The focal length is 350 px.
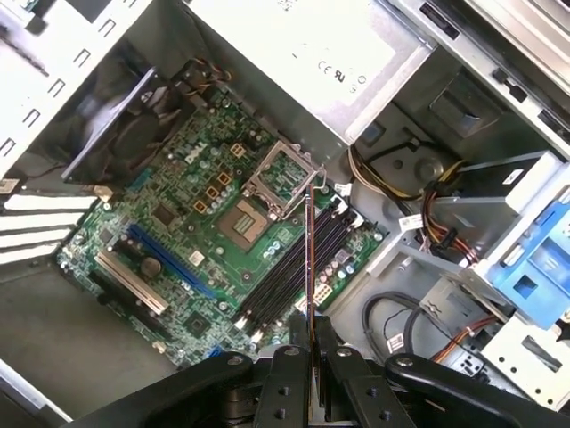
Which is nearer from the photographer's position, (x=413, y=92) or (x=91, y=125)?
(x=91, y=125)

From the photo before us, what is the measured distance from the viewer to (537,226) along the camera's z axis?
21.0cm

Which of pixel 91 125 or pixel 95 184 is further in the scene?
pixel 95 184

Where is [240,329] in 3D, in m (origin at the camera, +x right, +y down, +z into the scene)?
(-0.047, 0.114, 0.361)

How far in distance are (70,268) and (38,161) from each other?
0.579 ft

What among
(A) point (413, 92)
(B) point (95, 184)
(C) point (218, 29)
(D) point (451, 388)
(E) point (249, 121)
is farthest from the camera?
(E) point (249, 121)

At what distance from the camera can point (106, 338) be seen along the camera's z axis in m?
0.329

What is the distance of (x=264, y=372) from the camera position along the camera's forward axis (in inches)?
4.31

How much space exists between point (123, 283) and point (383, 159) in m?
0.290

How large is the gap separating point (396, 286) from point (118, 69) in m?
0.316

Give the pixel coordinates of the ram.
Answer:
[309,259]

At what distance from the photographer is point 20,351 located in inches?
9.97

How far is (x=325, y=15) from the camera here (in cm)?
20.9

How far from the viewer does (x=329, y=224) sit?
1.148 ft

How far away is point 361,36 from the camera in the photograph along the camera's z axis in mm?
209

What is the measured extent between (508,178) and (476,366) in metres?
0.220

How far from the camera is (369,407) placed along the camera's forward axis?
3.21 inches

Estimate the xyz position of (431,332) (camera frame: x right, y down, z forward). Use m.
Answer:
(0.153, 0.120, 0.367)
